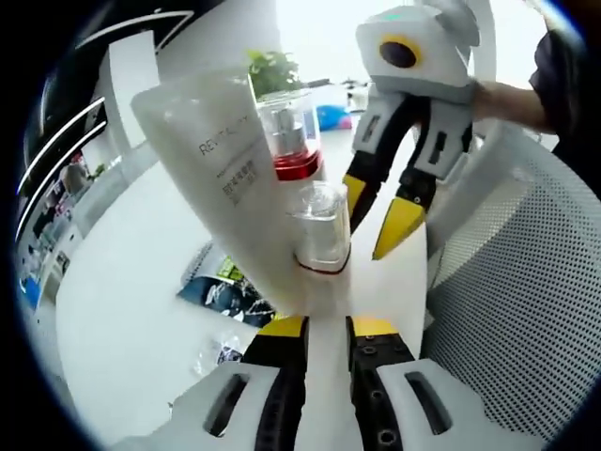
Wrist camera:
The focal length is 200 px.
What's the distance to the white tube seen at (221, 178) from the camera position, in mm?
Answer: 61
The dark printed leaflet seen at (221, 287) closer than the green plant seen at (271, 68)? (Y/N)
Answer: Y.
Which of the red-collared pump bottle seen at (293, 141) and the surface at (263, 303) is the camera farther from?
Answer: surface at (263, 303)
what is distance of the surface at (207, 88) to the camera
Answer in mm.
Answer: 47
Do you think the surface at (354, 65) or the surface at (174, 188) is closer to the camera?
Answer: surface at (174, 188)
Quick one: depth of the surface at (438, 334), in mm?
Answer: 149
